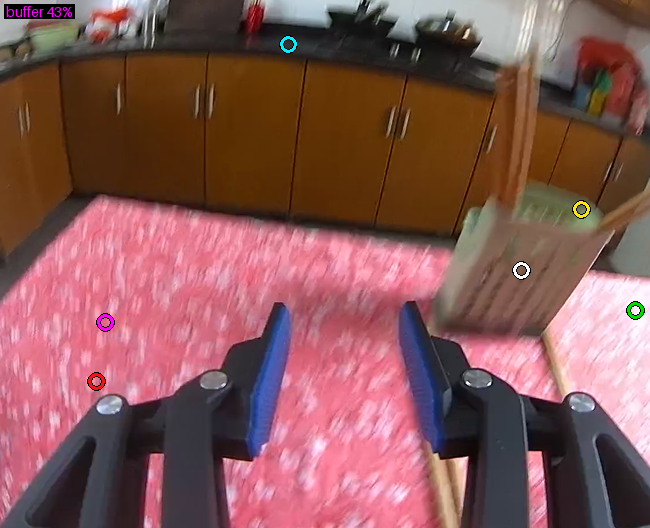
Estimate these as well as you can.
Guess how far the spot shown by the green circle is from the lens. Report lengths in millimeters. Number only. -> 378
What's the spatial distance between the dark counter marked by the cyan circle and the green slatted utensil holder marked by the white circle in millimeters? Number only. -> 1295
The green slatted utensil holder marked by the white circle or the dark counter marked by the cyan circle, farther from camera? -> dark counter
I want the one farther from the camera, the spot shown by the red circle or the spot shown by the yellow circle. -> spot shown by the yellow circle
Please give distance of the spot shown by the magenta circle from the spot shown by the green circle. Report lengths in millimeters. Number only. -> 662
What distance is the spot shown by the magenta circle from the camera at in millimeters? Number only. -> 273
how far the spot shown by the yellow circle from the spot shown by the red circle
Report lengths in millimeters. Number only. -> 451
